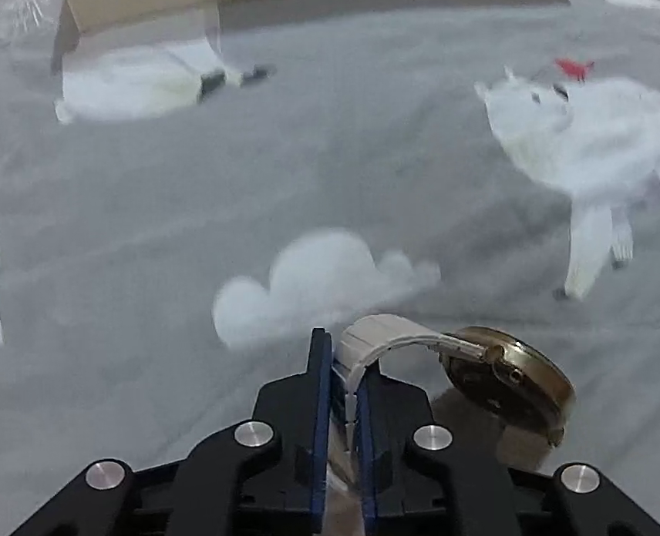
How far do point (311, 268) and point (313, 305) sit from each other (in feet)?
0.05

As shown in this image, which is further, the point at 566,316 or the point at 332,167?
the point at 332,167

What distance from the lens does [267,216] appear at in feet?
0.60

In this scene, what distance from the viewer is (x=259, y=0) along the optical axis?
241 millimetres

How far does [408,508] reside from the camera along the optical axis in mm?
68

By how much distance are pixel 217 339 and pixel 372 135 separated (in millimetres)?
109

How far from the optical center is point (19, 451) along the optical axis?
137mm

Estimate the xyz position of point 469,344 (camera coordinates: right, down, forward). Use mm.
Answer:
(36, 20, 118)

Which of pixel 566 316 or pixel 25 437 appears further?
pixel 566 316

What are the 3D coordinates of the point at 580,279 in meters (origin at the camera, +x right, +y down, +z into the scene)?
(0.104, 0.007, 0.180)

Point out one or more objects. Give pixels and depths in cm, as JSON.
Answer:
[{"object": "gold watch", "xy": [504, 383], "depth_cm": 12.0}]

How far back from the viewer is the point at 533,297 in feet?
0.57

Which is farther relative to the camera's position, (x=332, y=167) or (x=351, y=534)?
(x=332, y=167)

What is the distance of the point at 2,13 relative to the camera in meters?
0.24

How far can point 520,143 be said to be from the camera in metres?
0.21

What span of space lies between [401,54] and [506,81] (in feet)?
0.19

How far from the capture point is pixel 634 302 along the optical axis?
176 mm

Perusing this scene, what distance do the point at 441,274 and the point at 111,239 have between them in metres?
0.13
